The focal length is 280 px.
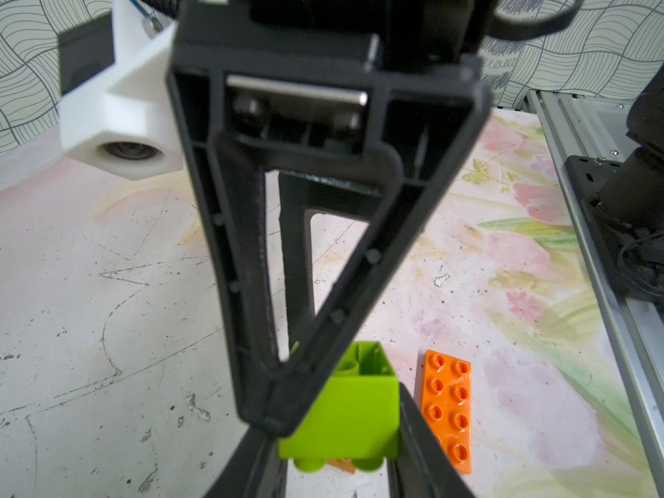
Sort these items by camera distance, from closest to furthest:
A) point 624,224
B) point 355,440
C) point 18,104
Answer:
point 355,440 < point 624,224 < point 18,104

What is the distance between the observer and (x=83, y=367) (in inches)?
8.37

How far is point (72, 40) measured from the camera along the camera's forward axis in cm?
9.6

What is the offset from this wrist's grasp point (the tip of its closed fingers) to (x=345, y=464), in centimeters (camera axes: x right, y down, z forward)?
(0.7, 7.4, 7.6)

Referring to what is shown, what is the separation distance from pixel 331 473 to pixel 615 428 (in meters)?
0.194

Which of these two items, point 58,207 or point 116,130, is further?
point 58,207

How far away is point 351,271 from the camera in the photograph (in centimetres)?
5.8

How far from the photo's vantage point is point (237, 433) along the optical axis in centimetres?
18.8

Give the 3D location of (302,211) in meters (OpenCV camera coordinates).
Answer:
(-0.012, -0.015, 0.117)

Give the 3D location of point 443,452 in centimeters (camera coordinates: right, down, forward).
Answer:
(2.6, 4.4, 6.6)

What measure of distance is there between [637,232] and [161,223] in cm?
47.9

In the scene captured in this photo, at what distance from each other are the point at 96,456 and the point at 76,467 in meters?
0.011

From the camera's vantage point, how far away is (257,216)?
6.8 cm

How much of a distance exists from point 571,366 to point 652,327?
0.292ft

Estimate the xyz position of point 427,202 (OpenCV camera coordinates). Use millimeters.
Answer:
(18, -8, 51)

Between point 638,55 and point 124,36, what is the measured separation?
0.695m

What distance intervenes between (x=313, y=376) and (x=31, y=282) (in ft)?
1.079

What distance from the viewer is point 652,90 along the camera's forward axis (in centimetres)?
22.5

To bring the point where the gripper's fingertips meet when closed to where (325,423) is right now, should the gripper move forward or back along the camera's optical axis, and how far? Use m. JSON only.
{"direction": "back", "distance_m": 0.025}

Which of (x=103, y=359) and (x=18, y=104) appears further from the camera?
(x=18, y=104)

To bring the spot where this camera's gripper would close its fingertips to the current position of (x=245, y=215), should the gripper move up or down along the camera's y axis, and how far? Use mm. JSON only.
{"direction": "up", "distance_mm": 55}

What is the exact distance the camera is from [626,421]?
19.1cm

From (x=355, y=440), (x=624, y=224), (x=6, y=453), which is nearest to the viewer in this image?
(x=355, y=440)

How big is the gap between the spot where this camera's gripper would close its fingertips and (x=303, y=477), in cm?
11.5

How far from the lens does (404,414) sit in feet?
0.256

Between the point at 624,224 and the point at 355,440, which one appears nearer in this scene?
the point at 355,440

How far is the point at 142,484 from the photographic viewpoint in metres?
0.173
